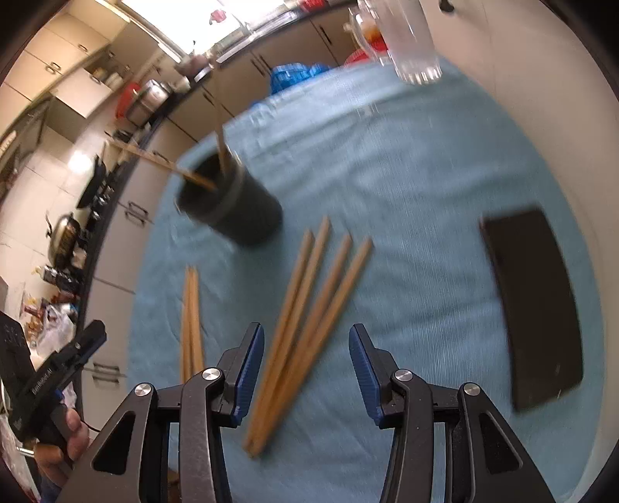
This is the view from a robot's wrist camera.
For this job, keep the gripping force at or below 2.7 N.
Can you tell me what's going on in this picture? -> A gripper is held over a table with a blue cloth, where wooden sticks lie near a dark cup holding more sticks, with a kitchen counter in the background.
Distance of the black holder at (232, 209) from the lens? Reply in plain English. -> Relative to the camera, the black holder at (232, 209) sits at a depth of 21.3 cm.
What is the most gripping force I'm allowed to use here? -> The gripping force may be at most 2.7 N.
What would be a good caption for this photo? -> Wooden sticks and a dark cup on a blue tablecloth in a kitchen.
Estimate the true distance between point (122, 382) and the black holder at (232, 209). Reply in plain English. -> Measured in 3D, the distance from point (122, 382) to the black holder at (232, 209) is 104.2 cm.
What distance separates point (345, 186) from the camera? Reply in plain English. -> The camera sees point (345, 186) at a depth of 24.7 cm.
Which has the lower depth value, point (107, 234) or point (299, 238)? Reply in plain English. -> Looking at point (107, 234) and point (299, 238), what sits nearer the lens is point (299, 238).
